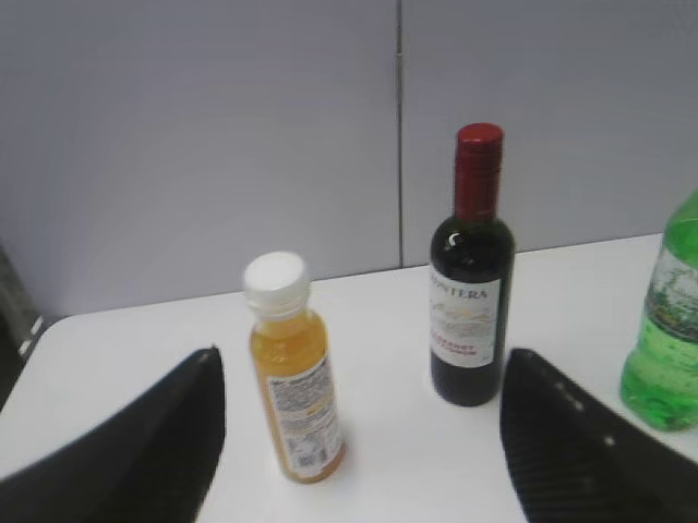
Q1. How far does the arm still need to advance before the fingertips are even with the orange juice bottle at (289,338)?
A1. That'd be 166 mm.

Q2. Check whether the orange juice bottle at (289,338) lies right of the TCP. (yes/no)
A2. no

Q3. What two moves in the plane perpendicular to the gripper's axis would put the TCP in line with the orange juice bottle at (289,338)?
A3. It's 39 mm left and 83 mm down.

